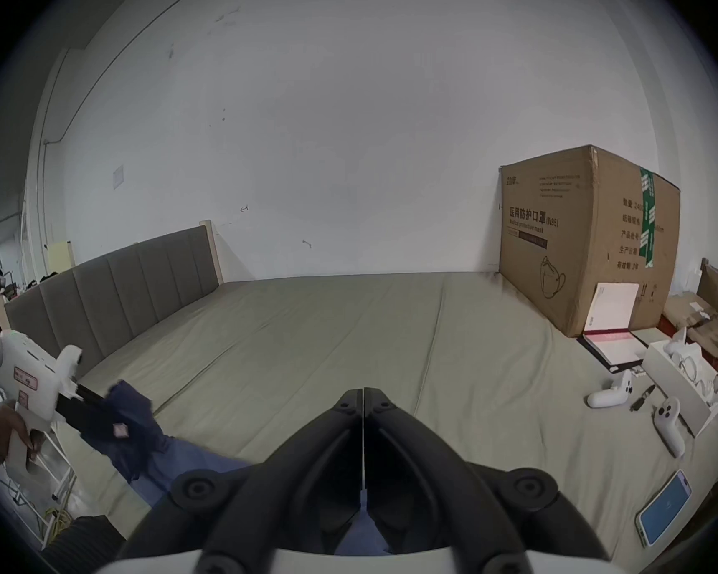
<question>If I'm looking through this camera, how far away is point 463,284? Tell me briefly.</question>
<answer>Measured from the camera, point 463,284 is 87.9 cm away.</answer>
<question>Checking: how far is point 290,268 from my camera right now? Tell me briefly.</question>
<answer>From where the picture was taken, point 290,268 is about 119.0 cm away.</answer>
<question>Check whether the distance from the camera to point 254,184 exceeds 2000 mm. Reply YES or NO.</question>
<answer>NO</answer>
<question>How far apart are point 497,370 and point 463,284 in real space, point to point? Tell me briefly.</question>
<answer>Point 497,370 and point 463,284 are 52.2 cm apart.</answer>
